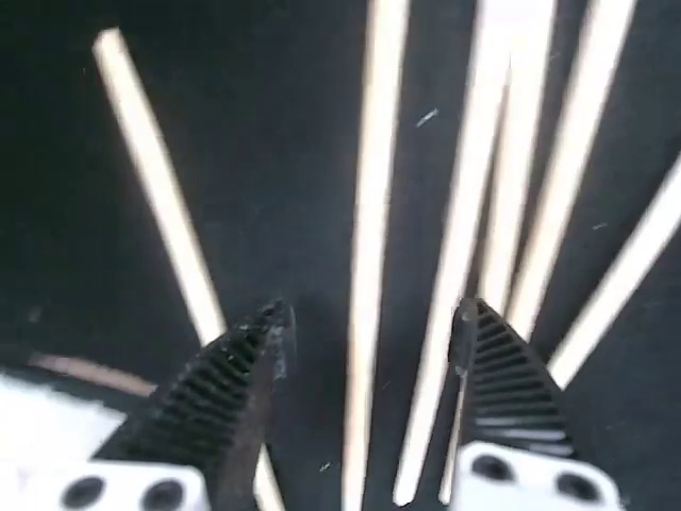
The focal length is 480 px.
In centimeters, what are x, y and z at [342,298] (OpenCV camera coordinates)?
(0.2, 1.4, 13.3)

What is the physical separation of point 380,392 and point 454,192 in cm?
6.8

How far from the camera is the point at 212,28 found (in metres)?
0.102

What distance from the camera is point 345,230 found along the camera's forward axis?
4.88 inches

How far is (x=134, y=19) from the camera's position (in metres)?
0.101

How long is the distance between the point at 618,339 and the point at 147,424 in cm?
12.8

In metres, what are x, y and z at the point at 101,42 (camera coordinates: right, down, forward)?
(-0.050, -0.044, 0.103)

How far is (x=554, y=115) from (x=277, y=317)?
8.1 cm

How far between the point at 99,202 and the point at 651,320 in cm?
15.3

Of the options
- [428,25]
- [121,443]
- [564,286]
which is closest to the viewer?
[121,443]

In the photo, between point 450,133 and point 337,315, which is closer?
point 450,133

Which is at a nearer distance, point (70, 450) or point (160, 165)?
point (160, 165)

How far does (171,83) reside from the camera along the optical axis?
0.107 m

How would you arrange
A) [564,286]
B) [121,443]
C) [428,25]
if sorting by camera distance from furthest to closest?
[564,286]
[428,25]
[121,443]

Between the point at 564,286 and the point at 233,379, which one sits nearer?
the point at 233,379

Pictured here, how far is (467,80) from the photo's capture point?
4.23 inches

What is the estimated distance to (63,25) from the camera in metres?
0.102

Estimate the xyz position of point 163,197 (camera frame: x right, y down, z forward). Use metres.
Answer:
(-0.042, -0.013, 0.119)

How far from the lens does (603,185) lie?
0.119 m

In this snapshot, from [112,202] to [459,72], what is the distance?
0.088 meters

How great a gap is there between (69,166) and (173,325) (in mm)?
50

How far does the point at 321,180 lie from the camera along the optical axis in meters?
0.118

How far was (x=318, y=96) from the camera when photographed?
10.9 centimetres
